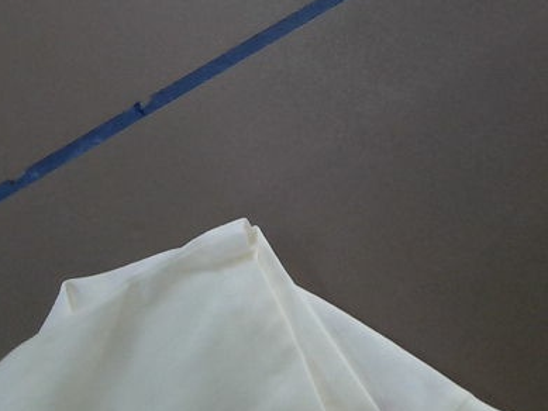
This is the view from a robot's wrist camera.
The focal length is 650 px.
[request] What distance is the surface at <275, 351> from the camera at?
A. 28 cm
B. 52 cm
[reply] A
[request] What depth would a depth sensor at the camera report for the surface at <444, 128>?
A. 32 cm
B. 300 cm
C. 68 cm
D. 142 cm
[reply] A
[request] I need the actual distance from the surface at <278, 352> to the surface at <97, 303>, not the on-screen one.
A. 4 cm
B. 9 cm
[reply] B
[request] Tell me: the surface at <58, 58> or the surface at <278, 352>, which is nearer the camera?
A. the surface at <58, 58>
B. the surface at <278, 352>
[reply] B
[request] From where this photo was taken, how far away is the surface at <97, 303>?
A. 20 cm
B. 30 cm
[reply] B
